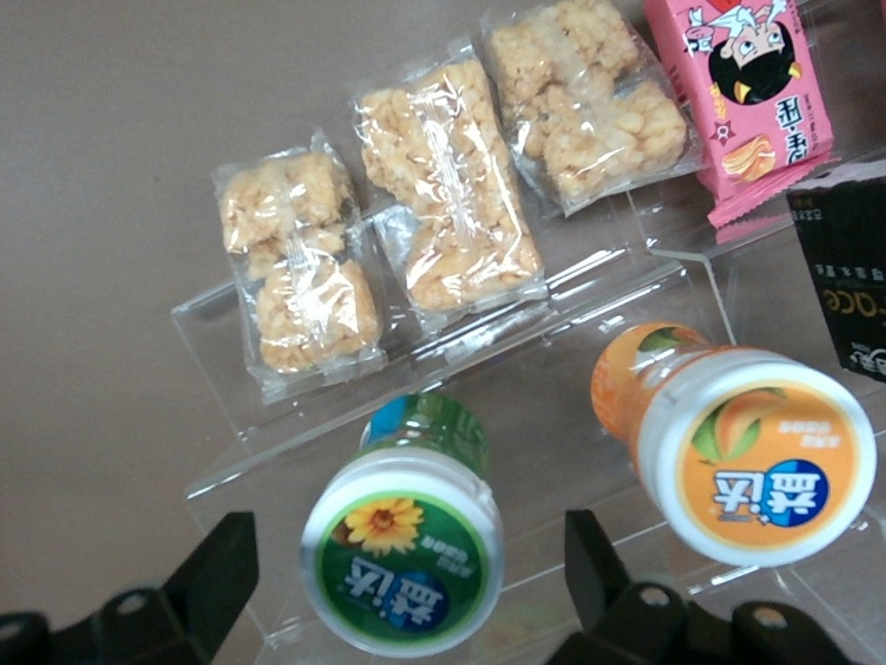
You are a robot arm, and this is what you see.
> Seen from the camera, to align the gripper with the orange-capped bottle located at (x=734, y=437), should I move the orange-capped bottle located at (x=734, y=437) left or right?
left
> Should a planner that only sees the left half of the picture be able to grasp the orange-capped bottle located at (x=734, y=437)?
no
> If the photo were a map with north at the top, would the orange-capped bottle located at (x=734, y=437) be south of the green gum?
no
